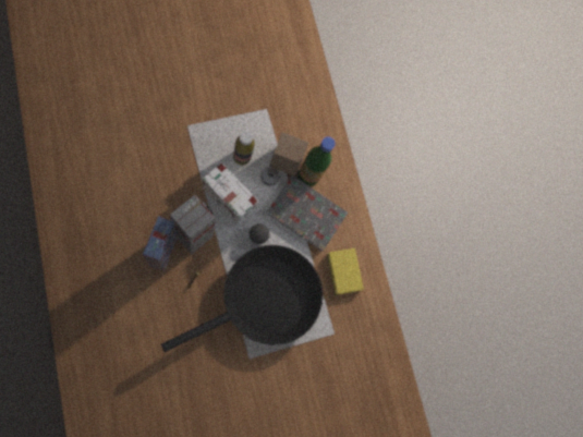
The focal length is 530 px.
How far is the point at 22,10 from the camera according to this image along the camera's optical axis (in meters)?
1.398

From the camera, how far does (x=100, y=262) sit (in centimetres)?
127.3

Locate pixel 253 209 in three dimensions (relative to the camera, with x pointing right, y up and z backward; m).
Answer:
(-0.096, 0.022, -1.341)

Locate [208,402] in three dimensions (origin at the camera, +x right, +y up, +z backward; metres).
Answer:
(-0.193, -0.429, -1.237)

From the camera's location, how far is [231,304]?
50.32 inches

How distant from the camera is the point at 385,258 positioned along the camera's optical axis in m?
2.070

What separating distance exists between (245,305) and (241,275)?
0.075 m

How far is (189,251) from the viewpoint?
51.56 inches

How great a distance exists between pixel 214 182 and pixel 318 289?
36.3 centimetres

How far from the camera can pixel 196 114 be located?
4.615 ft

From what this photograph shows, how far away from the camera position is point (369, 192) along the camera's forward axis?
2.127 metres

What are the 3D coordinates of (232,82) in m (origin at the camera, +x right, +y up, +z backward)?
(-0.160, 0.370, -1.447)

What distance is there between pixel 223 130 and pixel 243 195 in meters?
0.224

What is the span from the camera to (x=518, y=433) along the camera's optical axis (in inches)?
78.35

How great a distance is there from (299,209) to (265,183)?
0.366ft

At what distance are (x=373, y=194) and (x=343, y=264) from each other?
83.2cm

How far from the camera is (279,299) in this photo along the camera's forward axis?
1317 mm
